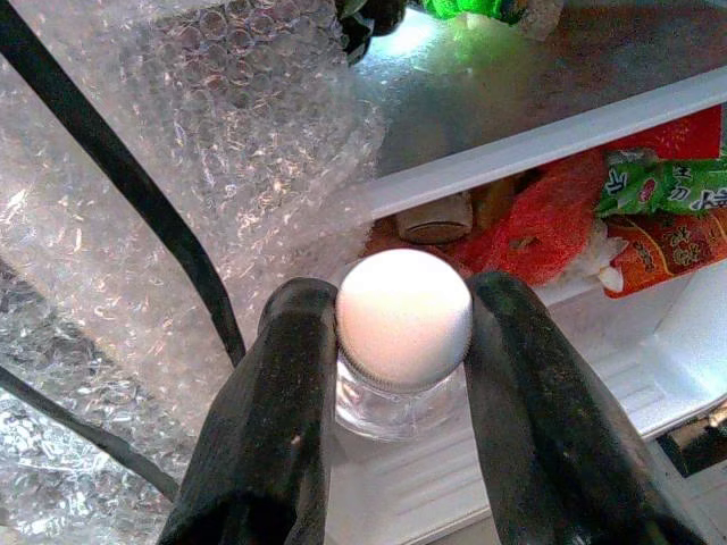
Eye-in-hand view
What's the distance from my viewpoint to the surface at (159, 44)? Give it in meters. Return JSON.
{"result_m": 0.160}
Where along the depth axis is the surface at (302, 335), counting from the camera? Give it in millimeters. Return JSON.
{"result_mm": 77}
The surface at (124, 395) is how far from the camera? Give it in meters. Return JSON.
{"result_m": 0.173}
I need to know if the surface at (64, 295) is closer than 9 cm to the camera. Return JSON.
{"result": false}
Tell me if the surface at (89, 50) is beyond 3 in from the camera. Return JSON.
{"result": true}
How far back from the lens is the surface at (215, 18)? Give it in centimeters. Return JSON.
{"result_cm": 17.3}
